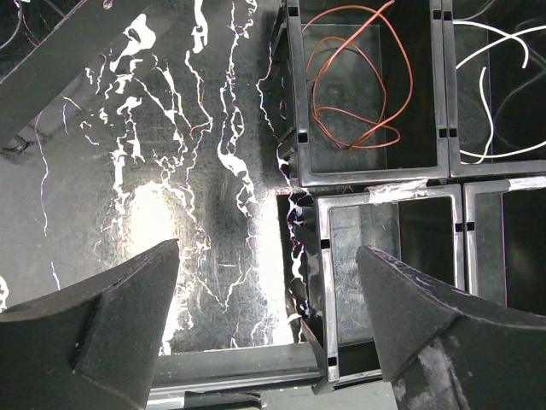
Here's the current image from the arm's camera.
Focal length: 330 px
> How far is the fingertip position from the orange coil at (x=355, y=85)?
232mm
